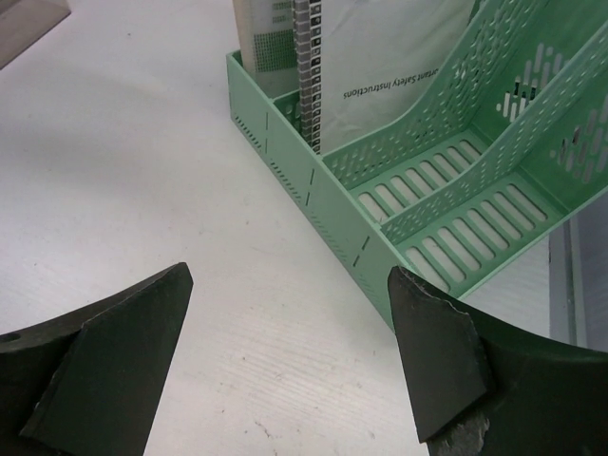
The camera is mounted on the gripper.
**Give me the depth of the rack at pixel (313, 199). [centimeters] Number only.**
36.1

**Along the viewing direction, how far away is the desk at pixel (143, 142), in centimeters? Number only.**
41.7

**Out of the spot at pixel (199, 68) and the spot at pixel (530, 255), which one is the farther away?**
spot at pixel (199, 68)

**Report the depth value at the spot at pixel (283, 85). [centimeters] Number only.**
40.0

